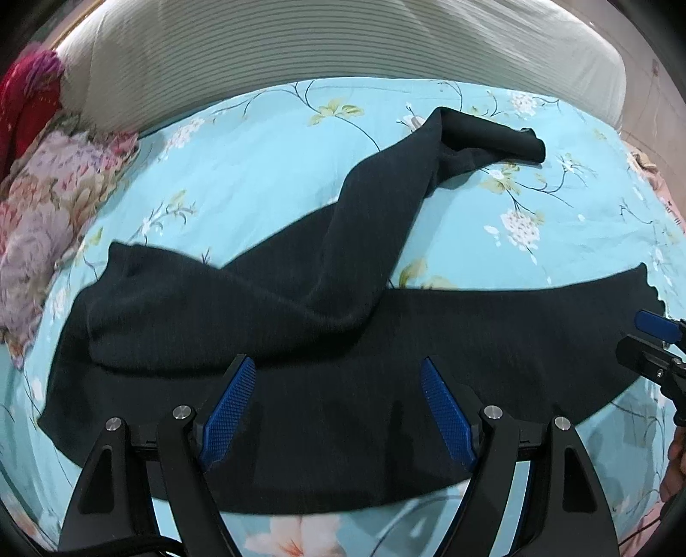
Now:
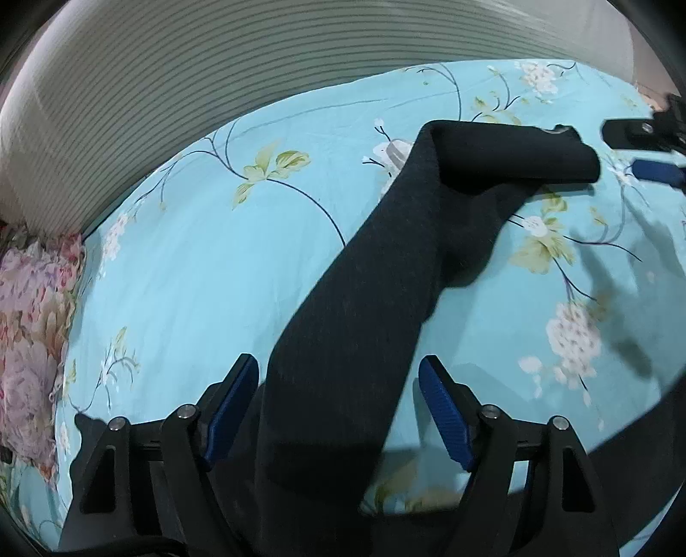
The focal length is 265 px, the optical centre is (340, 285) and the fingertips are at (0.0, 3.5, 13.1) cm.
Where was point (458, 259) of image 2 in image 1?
[449, 173]
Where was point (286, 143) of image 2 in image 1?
[349, 100]
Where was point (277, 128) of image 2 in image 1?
[344, 91]
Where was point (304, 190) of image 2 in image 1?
[360, 126]
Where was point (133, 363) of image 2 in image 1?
[190, 211]
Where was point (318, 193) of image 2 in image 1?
[368, 130]
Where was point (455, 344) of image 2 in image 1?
[442, 212]
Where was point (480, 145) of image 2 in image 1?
[468, 125]
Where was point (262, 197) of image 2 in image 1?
[329, 125]
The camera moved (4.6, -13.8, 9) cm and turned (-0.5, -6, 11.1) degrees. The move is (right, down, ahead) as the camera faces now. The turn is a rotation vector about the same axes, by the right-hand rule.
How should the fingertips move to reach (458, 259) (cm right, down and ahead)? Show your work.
In image 1: (449, 173)
Lens distortion: too large to triangulate
Estimated depth ≈ 15.8 cm
Right of the camera ≈ 7.6 cm
Down from the camera ≈ -1.7 cm
From the fingertips = (right, down, depth) − fingertips = (7.6, -1.7, 15.8) − (0.0, 3.5, 13.1) = (7.6, -5.2, 2.7) cm
Between the fingers? no
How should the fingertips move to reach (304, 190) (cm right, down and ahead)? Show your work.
In image 1: (360, 126)
Lens distortion: too large to triangulate
Estimated depth ≈ 22.1 cm
Right of the camera ≈ -3.1 cm
Down from the camera ≈ -8.4 cm
From the fingertips = (right, down, depth) − fingertips = (-3.1, -8.4, 22.1) − (0.0, 3.5, 13.1) = (-3.1, -11.9, 9.0) cm
Between the fingers? no
